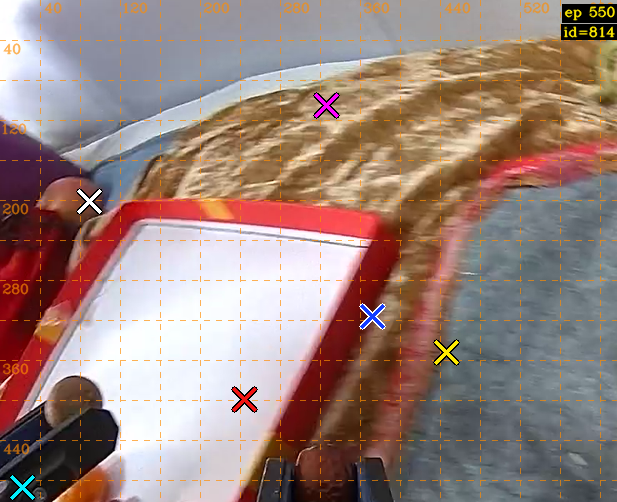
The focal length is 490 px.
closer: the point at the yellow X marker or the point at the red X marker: point at the yellow X marker
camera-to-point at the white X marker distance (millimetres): 506
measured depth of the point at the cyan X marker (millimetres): 112
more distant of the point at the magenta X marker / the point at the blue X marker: point at the magenta X marker
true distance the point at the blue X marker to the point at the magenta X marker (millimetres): 194
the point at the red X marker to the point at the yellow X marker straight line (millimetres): 107
